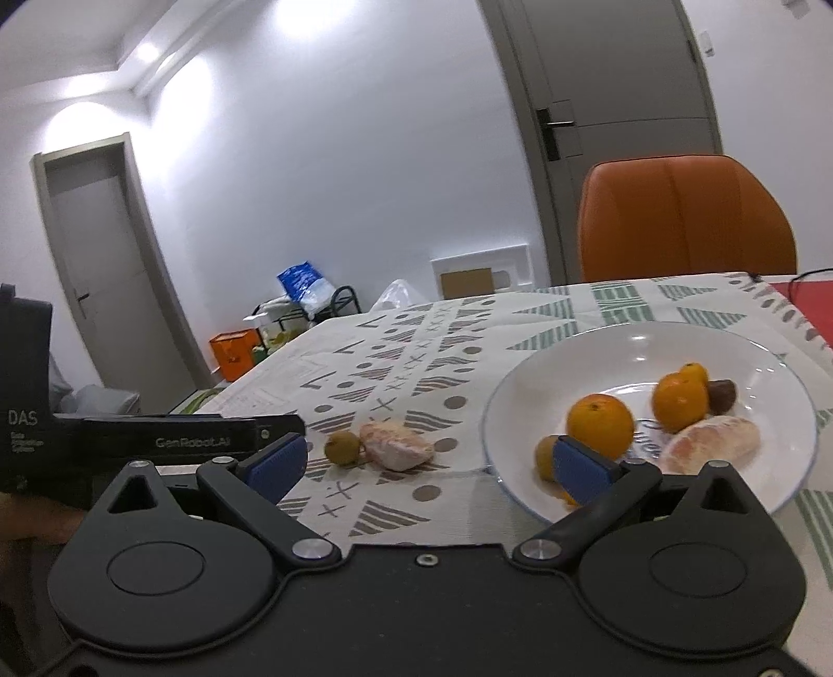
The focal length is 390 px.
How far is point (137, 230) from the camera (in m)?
2.08
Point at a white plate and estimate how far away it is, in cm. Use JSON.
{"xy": [623, 360], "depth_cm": 26.7}
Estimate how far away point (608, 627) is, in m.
0.04
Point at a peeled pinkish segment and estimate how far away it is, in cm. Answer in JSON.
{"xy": [391, 445], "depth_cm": 26.2}
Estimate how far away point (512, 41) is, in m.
1.25
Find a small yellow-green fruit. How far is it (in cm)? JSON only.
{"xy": [342, 447], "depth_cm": 27.4}
